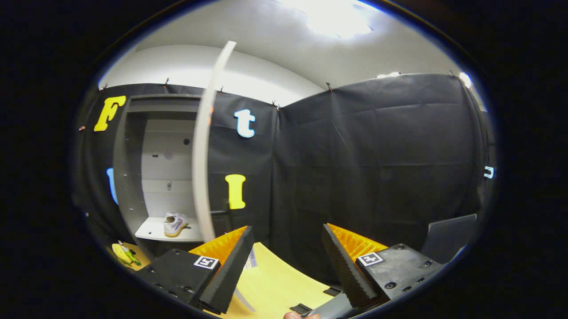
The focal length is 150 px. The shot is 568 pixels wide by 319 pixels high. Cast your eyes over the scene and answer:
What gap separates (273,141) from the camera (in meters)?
1.291

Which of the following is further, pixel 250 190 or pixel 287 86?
pixel 287 86

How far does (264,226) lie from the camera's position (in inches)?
45.46

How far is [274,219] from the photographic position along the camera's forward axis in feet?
3.813

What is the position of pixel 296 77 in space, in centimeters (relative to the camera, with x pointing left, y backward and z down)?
(-16.1, -222.1, -186.8)

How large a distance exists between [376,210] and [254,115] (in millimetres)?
1222

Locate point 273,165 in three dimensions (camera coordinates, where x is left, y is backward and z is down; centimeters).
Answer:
(12.0, -124.8, 0.6)

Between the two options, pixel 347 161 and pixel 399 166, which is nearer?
pixel 399 166

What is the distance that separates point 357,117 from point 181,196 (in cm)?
108.5

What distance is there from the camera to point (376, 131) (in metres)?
0.650

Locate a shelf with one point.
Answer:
(153, 231)

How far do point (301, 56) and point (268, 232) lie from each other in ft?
9.511

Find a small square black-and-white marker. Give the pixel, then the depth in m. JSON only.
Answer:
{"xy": [206, 262], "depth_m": 0.059}

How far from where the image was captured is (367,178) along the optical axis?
2.241 feet

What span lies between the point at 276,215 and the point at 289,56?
8.887ft

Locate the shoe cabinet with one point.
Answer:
[132, 168]

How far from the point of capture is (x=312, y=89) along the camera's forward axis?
245.5cm

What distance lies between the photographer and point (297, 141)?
1.117 meters

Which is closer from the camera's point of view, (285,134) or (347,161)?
(347,161)

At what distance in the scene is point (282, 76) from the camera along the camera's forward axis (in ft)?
6.610

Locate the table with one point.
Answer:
[270, 284]
